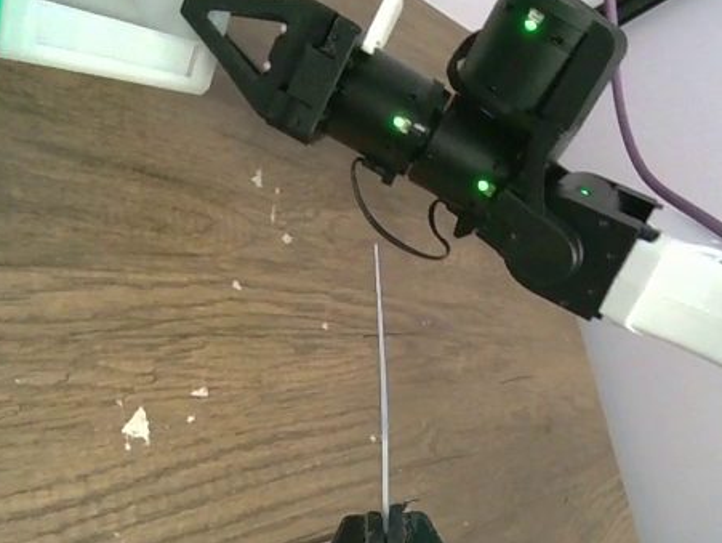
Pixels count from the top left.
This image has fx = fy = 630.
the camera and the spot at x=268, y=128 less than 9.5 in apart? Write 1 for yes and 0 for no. 0
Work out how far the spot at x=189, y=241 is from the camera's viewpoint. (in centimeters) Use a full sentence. The camera sees the spot at x=189, y=241 at a depth of 38 cm.
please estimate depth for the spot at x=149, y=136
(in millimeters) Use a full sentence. Looking through the camera, the spot at x=149, y=136 is about 383 mm away.
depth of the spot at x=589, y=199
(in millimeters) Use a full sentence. The z-distance from the camera to the spot at x=589, y=199 is 327 mm.
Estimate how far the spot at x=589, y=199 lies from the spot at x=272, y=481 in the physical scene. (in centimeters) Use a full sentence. Between the spot at x=272, y=481 and the spot at x=589, y=199, the distance is 24 cm.
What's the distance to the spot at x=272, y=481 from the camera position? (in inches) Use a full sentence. The depth of the spot at x=272, y=481 is 14 in.
